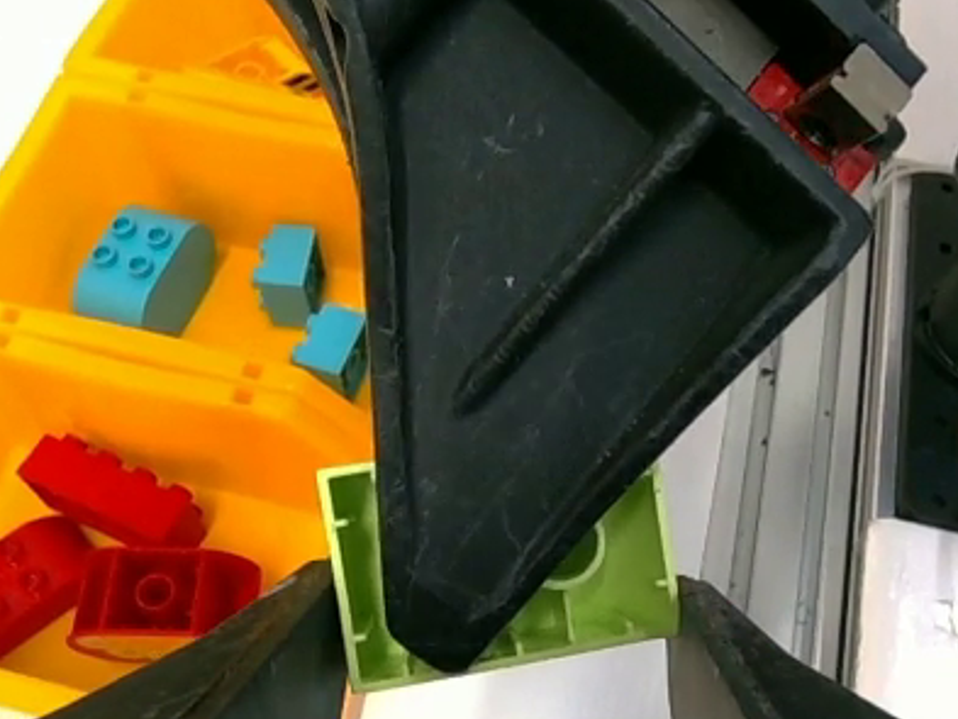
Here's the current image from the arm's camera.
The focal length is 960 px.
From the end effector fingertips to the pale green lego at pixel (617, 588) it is 21 mm.
